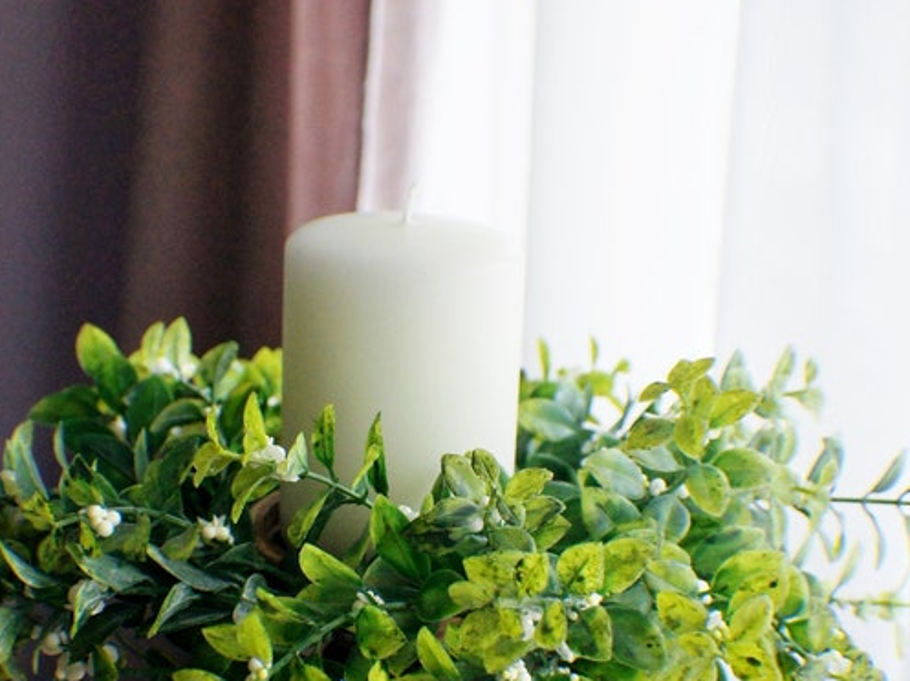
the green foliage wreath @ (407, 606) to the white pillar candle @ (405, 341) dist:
0.094 m
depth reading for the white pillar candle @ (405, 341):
0.643 m
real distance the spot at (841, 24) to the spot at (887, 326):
0.125 m
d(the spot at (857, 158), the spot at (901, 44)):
0.048 m
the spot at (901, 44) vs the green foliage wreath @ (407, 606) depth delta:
0.227 m
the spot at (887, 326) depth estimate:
0.835 m
